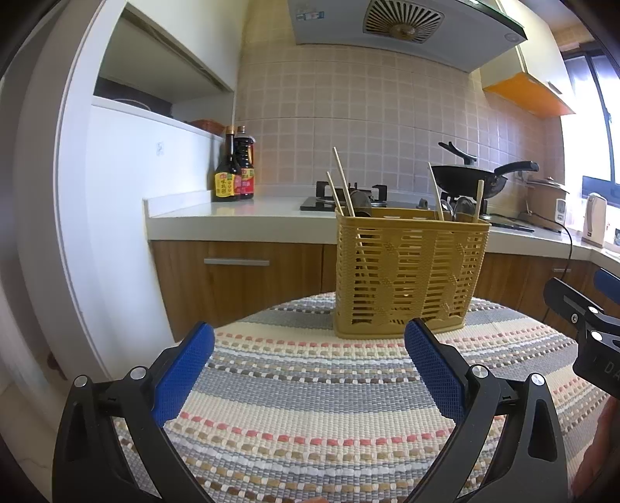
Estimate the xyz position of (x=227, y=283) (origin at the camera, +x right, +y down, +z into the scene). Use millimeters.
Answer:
(-176, 56, 488)

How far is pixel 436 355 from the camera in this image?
0.078m

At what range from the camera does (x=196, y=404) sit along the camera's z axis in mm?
168

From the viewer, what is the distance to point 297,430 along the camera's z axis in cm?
15.4

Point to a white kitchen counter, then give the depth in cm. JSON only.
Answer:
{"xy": [232, 216], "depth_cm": 43.2}

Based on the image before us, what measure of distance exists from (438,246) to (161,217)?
510mm

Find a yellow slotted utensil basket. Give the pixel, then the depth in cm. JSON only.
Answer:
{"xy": [408, 271], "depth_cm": 23.5}

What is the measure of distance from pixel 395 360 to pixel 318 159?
2.907 ft

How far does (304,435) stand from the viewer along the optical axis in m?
0.149

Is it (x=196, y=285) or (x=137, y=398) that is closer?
(x=137, y=398)

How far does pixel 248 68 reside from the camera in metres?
0.814

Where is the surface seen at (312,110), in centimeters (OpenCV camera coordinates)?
(1.1, -62.1, 87.8)

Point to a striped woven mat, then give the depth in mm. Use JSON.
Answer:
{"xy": [310, 406], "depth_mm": 179}

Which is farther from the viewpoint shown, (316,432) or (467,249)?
(467,249)

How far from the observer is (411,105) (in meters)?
0.840

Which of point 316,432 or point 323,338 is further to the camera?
point 323,338

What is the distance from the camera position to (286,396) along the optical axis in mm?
189

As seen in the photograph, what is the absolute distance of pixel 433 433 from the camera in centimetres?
13.5

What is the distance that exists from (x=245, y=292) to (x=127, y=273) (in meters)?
0.266

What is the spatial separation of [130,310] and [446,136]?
1.308 m
